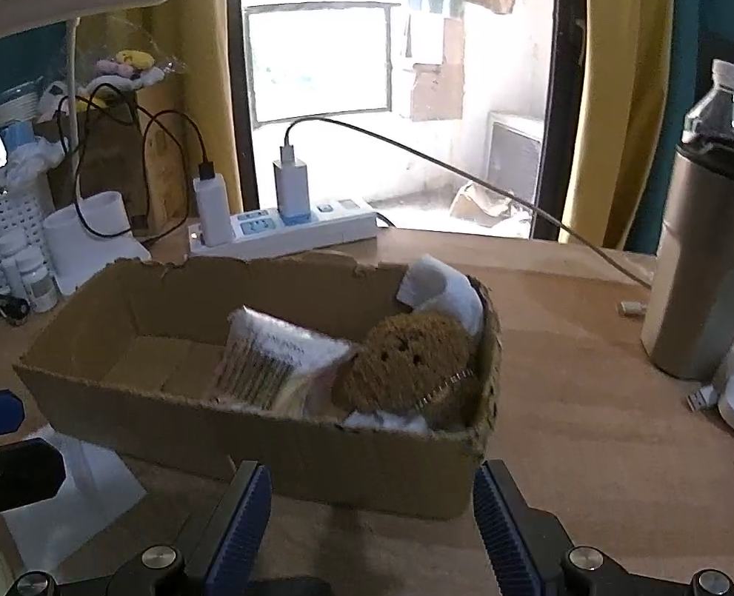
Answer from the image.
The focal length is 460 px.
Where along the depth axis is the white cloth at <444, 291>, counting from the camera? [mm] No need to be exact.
Close to 238 millimeters.
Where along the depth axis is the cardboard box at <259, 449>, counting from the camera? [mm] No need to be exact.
It's about 185 millimeters away.
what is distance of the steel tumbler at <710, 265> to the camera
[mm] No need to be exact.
225 millimeters from the camera.
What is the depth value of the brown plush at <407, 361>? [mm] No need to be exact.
Looks like 226 millimeters.
